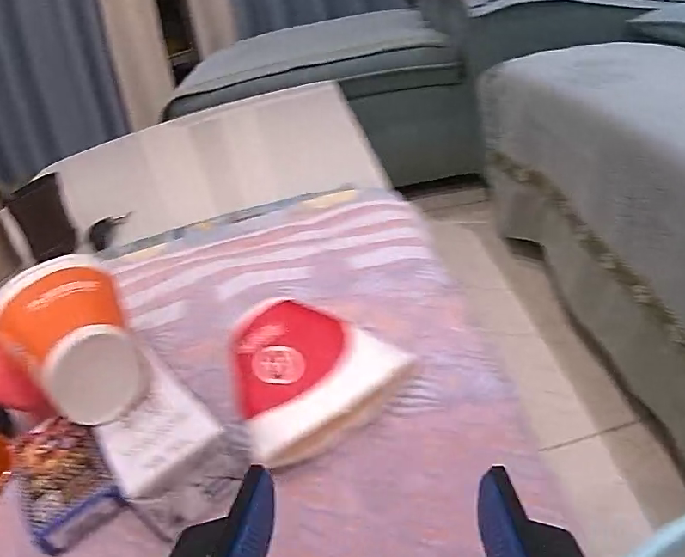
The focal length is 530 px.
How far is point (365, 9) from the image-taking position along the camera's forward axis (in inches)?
81.99

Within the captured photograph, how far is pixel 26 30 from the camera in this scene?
187.2cm

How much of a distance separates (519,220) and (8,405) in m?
0.962

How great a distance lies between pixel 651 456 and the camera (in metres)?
0.617

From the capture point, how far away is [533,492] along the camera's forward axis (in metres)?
0.205

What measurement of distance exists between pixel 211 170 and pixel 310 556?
591 millimetres

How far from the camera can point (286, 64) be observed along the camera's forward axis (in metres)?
1.221

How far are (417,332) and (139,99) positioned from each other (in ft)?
7.305

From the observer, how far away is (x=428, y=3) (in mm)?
1272

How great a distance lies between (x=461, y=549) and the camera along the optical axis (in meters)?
0.190

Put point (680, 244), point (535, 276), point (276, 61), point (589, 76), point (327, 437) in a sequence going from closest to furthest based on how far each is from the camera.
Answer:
point (327, 437)
point (680, 244)
point (589, 76)
point (535, 276)
point (276, 61)

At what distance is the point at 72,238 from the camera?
583 mm

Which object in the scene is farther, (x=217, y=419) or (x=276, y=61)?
(x=276, y=61)

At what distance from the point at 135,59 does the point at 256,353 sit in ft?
7.296

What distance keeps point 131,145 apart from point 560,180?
2.648 feet

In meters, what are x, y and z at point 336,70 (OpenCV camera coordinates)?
(-0.020, -0.491, 1.187)

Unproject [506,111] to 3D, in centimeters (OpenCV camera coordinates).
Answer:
(31.0, -33.2, 96.2)

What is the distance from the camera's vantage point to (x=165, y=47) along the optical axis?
6.817 feet

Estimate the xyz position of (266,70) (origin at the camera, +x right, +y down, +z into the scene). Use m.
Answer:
(-0.185, -0.502, 1.203)

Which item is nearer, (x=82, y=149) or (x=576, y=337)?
(x=576, y=337)

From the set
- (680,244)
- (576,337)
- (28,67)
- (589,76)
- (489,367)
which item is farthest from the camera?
(28,67)

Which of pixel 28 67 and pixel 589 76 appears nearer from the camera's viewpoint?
pixel 589 76

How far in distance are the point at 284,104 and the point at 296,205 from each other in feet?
1.750
